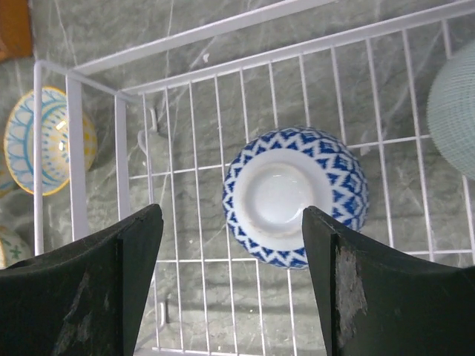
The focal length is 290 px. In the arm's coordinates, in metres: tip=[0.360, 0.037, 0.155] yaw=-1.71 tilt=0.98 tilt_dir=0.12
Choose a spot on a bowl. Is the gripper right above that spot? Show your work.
Bowl: pixel (294, 168)
Spot straight below the gripper: (264, 204)
Error right in the image ≈ 0.020 m
Error up in the image ≈ 0.024 m
Image right, in the arm's axes = (cos(yaw), sin(yaw)) = (cos(-1.71), sin(-1.71)) = (-0.139, -0.990)
Image up, in the arm's axes = (-sin(yaw), cos(yaw)) = (0.990, -0.139)
Move = error right * image right + error up * image up = 0.020 * (-0.139, -0.990) + 0.024 * (0.990, -0.139) = (0.021, -0.023) m
Goal = tip + move = (0.360, 0.037) + (0.021, -0.023) = (0.381, 0.014) m
Distance to move = sqrt(0.021^2 + (-0.023)^2) = 0.031 m
Lined up (within 0.02 m)? 0.031 >= 0.02, so no
